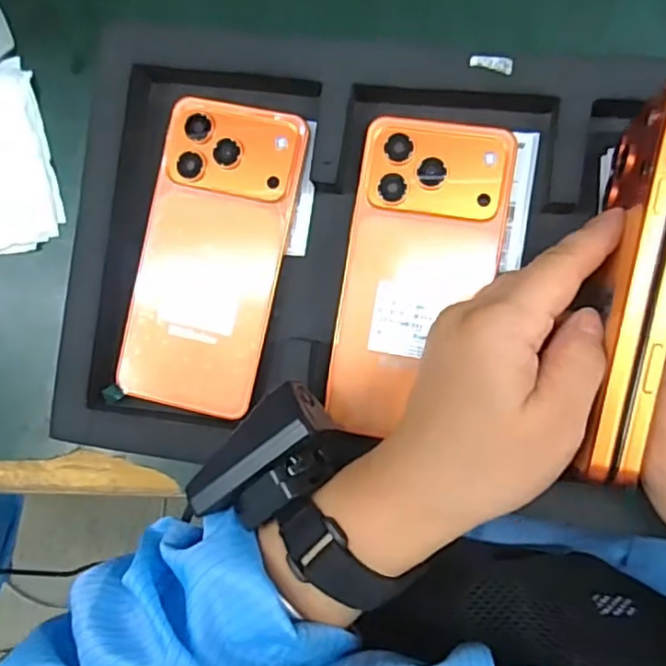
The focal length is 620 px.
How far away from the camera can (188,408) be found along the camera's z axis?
1.083 ft

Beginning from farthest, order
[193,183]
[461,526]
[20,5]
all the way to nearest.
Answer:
[20,5] > [193,183] > [461,526]

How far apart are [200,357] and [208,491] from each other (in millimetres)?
78

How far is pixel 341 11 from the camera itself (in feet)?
1.054

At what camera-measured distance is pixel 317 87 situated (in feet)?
1.019

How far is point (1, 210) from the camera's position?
1.203ft

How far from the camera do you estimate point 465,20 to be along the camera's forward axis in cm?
31.8

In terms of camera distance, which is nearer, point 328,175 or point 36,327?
point 328,175

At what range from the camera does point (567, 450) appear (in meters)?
0.229

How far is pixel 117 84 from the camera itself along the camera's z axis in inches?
12.70

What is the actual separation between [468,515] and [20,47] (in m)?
0.362

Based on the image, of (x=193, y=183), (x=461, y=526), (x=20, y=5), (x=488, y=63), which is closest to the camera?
(x=461, y=526)

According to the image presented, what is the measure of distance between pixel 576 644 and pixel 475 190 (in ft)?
0.750

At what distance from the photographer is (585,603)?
326 millimetres

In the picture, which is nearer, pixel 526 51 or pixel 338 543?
pixel 338 543

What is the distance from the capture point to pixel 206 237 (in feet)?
1.087

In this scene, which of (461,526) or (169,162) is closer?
(461,526)

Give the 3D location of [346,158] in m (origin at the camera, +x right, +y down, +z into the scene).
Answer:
(0.007, -0.093, 0.331)

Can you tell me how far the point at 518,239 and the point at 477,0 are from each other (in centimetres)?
12.5

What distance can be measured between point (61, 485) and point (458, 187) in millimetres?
279

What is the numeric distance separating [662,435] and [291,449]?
149 millimetres

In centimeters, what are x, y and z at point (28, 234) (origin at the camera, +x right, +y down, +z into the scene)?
(-17.8, -5.8, 36.4)

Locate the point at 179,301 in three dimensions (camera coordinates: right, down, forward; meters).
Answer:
(-0.082, -0.017, 0.331)
